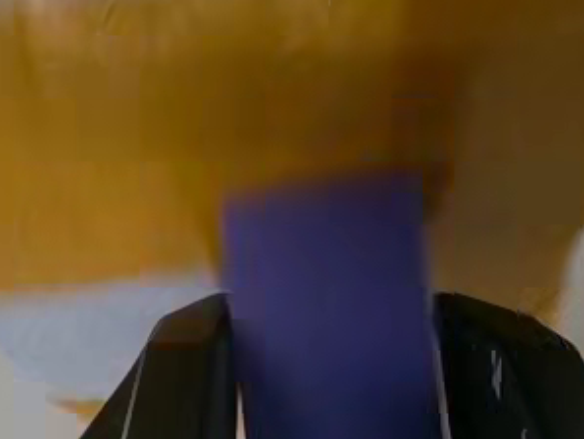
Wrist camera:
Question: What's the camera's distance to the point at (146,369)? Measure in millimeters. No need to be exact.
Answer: About 75 mm

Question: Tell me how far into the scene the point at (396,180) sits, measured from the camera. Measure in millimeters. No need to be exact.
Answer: About 87 mm

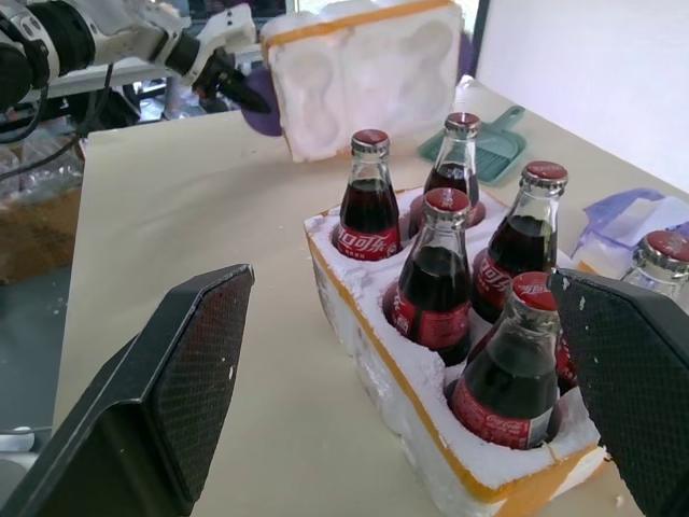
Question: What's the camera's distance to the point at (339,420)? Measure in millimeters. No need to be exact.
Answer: About 334 mm

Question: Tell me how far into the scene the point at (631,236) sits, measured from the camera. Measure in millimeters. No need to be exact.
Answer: About 431 mm

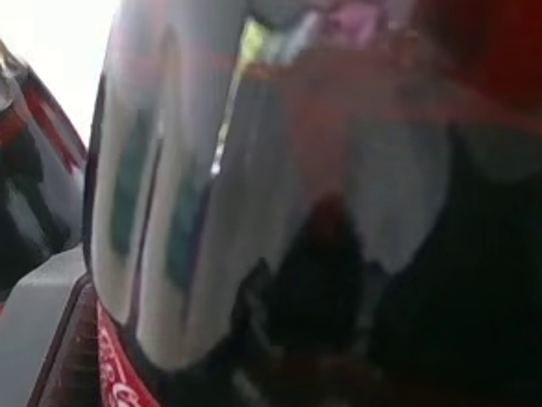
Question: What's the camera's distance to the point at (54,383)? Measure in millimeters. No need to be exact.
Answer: About 65 mm

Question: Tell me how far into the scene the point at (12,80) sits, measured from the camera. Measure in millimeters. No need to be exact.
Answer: About 121 mm

